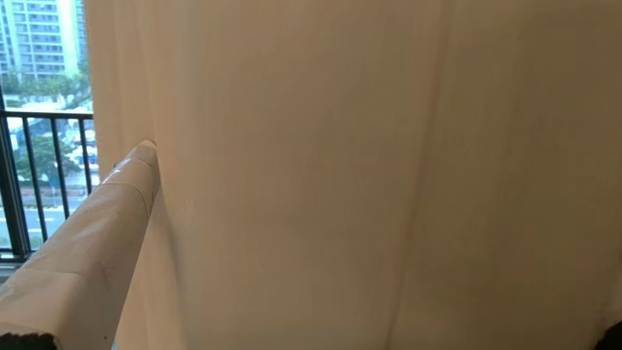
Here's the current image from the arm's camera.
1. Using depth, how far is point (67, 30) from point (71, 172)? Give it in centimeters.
That's roughly 61.1 centimeters.
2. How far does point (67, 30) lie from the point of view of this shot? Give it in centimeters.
159.7 centimeters or so.
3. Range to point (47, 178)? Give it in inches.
Its depth is about 71.8 inches.
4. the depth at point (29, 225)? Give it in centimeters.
Approximately 190.0 centimeters.
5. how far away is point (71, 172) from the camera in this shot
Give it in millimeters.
It's roughly 1825 millimeters from the lens.
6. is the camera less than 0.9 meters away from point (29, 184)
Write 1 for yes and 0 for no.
0
